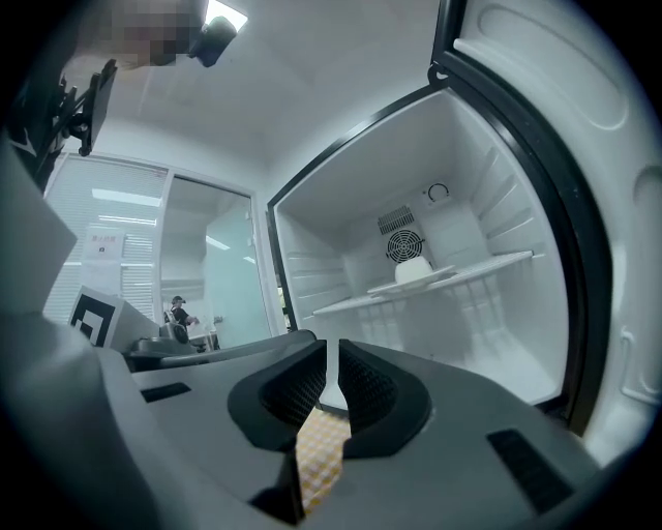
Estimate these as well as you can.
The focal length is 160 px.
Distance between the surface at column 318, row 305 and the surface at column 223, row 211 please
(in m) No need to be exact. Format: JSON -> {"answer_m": 1.65}
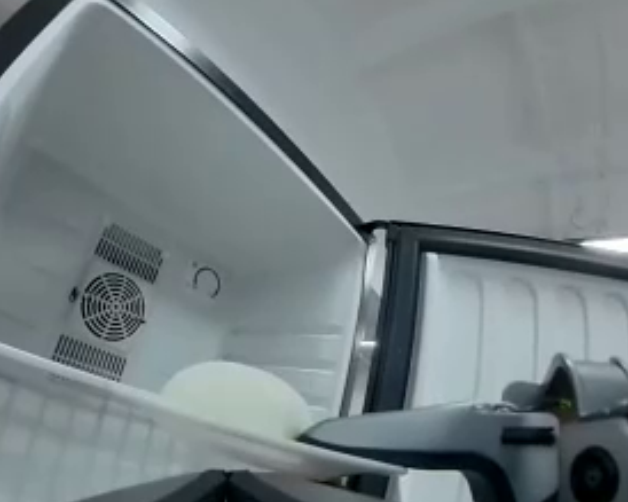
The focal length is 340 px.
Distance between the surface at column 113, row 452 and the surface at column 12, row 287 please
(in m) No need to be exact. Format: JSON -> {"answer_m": 0.23}
